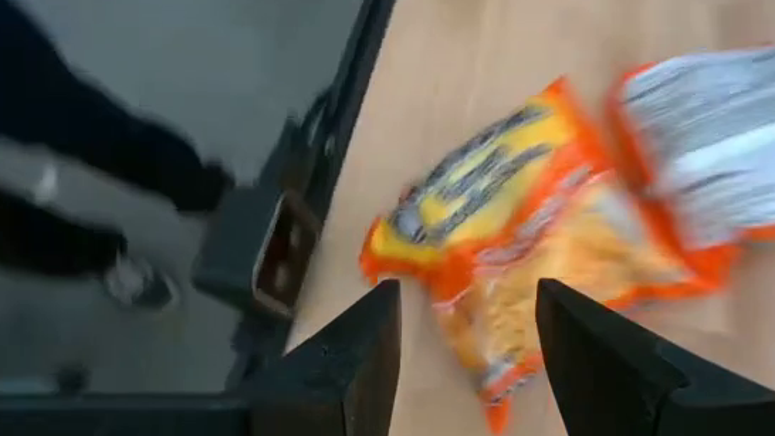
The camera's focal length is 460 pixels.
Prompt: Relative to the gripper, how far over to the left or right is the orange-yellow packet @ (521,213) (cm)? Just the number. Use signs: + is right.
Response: 2.7

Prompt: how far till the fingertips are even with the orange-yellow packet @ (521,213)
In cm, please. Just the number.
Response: 8.5

